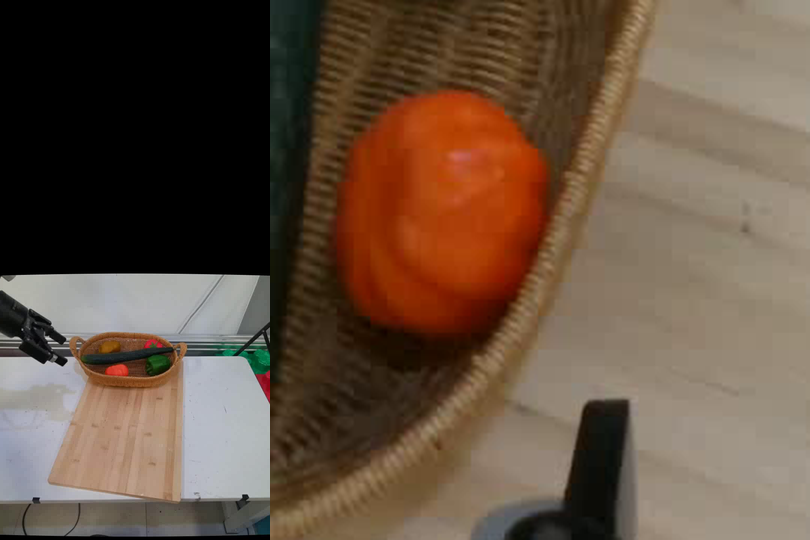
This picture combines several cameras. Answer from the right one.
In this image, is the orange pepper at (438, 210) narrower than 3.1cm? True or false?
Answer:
false
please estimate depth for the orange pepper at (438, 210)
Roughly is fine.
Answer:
roughly 40cm
